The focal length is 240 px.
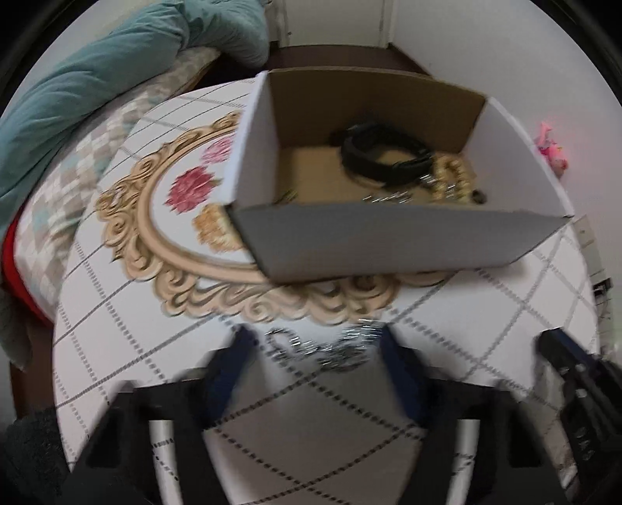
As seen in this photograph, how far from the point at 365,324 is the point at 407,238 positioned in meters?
0.055

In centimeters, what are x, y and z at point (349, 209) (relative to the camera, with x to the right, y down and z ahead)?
(1.2, -1.8, 7.6)

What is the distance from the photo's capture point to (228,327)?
0.128m

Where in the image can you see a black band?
(383, 155)

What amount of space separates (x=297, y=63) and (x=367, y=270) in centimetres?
171.4

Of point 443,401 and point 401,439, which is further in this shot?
point 401,439

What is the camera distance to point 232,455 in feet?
0.320

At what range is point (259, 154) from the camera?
112mm

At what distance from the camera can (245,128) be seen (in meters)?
0.089

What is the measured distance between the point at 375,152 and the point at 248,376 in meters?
0.183

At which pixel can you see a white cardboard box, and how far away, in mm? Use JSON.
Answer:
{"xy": [389, 241], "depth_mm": 98}

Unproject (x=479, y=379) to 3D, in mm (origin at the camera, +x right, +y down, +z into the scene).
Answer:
(104, 72, 109)

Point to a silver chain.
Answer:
(327,350)

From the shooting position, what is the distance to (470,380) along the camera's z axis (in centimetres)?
11.0

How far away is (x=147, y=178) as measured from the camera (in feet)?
0.590

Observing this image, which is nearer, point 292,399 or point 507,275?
point 292,399

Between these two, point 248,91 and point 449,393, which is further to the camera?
point 248,91

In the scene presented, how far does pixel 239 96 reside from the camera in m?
0.228

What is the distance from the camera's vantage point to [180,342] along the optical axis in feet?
0.407

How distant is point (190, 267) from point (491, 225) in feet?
0.568
